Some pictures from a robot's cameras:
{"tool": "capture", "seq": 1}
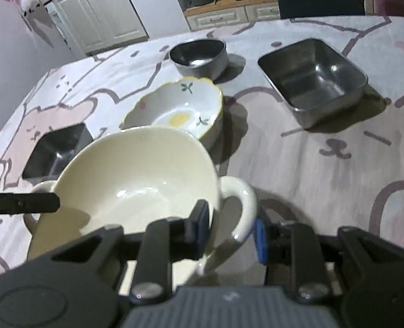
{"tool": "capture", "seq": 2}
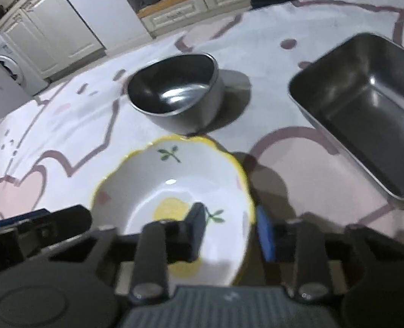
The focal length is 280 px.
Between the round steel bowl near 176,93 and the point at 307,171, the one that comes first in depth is the point at 307,171.
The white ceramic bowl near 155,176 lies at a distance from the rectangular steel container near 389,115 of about 21.4 cm.
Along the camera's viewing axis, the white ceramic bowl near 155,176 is 25.2 cm out.
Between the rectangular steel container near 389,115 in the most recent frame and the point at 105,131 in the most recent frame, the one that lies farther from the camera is the point at 105,131 in the most recent frame.
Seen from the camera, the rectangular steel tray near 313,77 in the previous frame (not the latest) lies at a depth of 36.7 cm.
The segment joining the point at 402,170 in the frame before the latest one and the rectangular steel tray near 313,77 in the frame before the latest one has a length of 19.1 cm.
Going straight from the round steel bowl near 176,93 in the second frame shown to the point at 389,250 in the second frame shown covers 28.3 cm.
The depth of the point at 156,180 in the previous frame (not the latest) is 21.9 cm.
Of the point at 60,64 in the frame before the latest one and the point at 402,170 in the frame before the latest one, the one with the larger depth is the point at 60,64 in the frame before the latest one.
